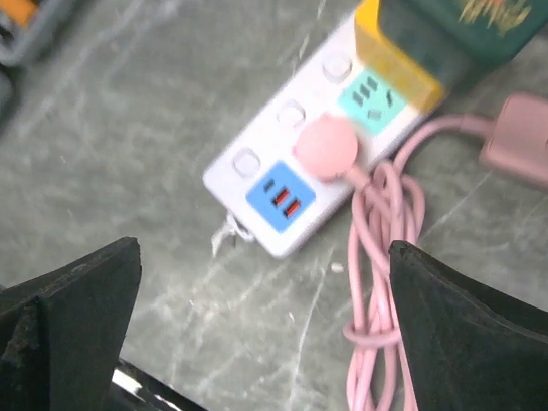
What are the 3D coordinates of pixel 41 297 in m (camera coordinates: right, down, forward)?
(-0.049, 0.019, 0.092)

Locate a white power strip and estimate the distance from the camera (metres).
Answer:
(288, 170), 0.277 metres

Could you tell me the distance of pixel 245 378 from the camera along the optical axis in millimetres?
313

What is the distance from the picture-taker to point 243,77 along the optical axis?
0.32m

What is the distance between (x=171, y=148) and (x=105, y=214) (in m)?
0.07

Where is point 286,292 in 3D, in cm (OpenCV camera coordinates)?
(0.9, 6.1, 30.7)

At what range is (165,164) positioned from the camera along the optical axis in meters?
0.33

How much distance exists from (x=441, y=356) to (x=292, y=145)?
0.638ft

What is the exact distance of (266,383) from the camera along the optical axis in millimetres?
309

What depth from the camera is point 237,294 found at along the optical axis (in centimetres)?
31.6

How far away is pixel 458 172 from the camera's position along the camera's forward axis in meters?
0.28

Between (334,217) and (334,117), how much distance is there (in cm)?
7.0

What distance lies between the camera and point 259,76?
31.6 cm

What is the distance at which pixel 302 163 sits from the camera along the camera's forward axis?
10.22 inches

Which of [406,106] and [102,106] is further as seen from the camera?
[102,106]

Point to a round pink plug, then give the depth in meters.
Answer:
(326, 148), 0.257 meters

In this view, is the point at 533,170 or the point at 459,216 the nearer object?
the point at 533,170

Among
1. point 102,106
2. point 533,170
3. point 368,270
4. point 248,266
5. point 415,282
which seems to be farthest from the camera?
point 102,106

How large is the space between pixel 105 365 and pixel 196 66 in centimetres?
25.6
